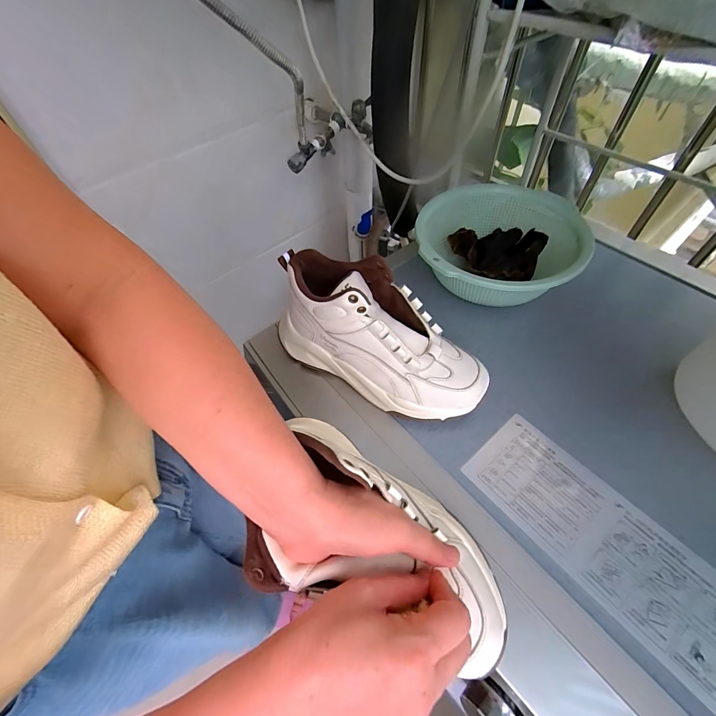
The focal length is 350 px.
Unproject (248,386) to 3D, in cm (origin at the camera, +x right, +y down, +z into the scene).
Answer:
(-7.8, 2.1, 25.2)

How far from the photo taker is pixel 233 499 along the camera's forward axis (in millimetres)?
247

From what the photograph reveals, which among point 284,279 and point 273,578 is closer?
point 273,578

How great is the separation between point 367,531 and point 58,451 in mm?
191

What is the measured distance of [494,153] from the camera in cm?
102.7

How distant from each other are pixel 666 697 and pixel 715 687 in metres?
0.038

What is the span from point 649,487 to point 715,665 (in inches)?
5.35

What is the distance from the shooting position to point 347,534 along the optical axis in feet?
0.760

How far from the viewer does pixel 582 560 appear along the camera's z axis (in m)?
0.321

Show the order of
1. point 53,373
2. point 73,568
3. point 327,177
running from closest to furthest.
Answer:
point 53,373, point 73,568, point 327,177

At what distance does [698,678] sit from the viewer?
27.0 centimetres

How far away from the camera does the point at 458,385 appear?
1.216 feet

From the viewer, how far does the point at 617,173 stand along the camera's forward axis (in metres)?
1.104

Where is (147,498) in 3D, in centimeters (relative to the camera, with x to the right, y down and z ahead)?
(-16.6, 11.1, 28.0)

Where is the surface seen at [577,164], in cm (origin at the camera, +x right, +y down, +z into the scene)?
(63.2, -55.9, 102.2)

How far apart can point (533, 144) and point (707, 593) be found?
768 millimetres

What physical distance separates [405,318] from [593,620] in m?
0.320

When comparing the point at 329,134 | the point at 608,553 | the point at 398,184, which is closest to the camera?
the point at 608,553

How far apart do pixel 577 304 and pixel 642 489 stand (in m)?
0.246

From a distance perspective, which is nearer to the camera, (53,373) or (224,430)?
(53,373)

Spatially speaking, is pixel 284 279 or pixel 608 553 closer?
pixel 608 553

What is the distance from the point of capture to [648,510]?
0.341 metres

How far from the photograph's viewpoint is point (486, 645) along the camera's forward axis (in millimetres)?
252
